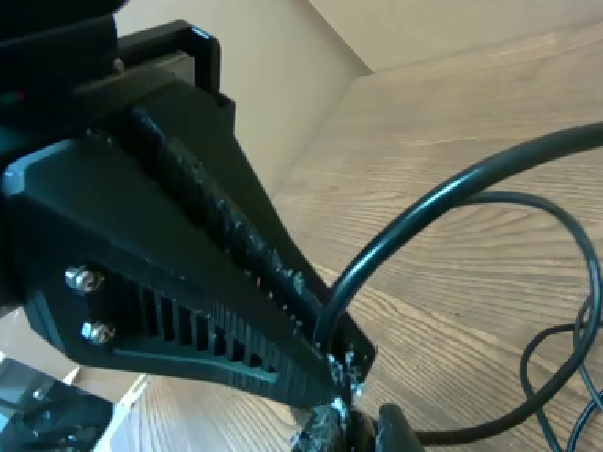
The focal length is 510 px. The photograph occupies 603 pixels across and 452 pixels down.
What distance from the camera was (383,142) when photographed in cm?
76.7

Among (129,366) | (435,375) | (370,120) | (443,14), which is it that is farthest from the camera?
(370,120)

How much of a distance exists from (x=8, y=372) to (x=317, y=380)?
4.74m

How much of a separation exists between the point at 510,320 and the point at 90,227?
14.45 inches

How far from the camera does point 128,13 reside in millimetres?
872

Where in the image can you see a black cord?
(496,166)

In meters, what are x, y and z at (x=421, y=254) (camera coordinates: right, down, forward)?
(0.130, 0.030, 0.538)

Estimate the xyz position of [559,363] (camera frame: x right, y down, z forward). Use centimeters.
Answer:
(18.3, 9.7, 33.9)

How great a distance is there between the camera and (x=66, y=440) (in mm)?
3833

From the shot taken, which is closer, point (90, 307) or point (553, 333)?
point (90, 307)

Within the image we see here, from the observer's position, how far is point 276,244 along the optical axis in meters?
0.12

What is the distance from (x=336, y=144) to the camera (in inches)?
35.90

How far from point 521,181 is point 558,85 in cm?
12.9

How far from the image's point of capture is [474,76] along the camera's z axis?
668mm

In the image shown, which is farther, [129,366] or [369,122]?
[369,122]

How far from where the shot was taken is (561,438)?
1.008 ft

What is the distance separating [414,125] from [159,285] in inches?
26.01

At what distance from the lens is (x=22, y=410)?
387.3 centimetres
